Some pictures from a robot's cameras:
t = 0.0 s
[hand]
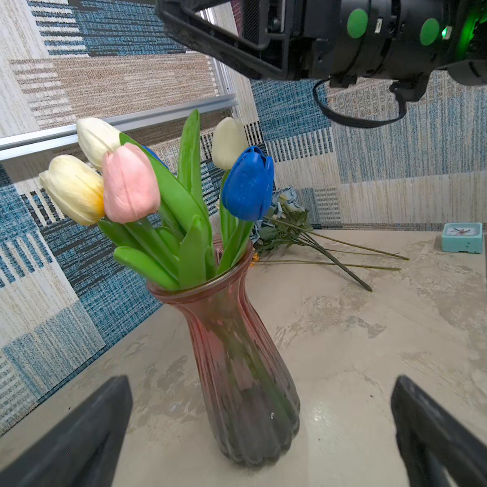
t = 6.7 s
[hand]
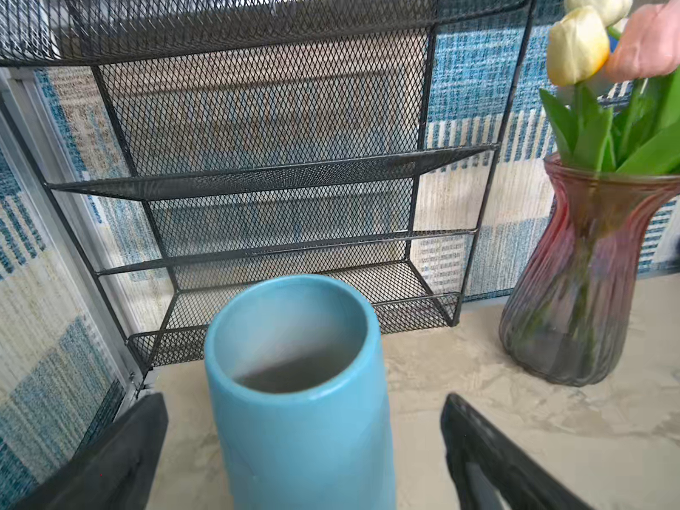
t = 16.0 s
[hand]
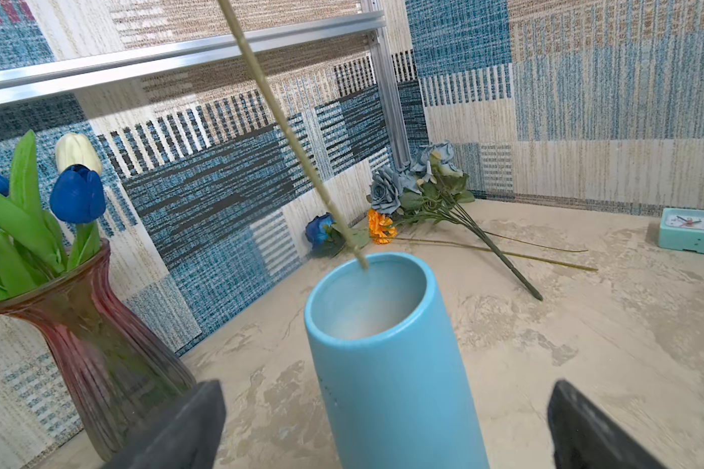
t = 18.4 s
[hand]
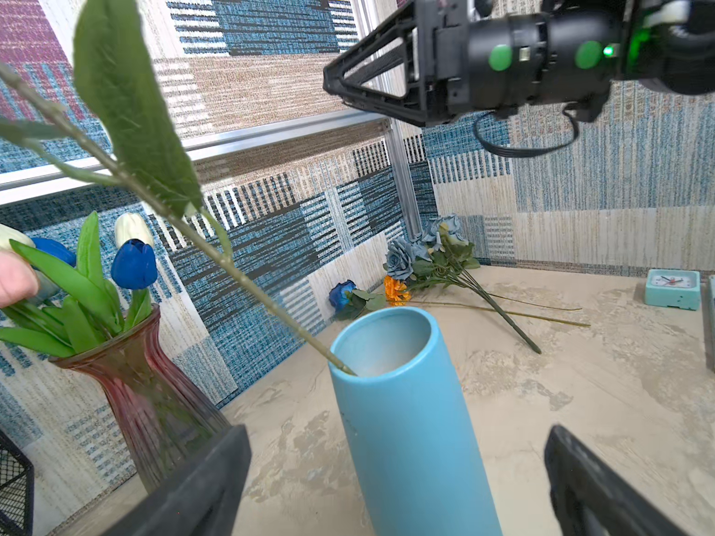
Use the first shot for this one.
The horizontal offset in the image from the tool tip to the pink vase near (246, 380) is 0.4 in left.
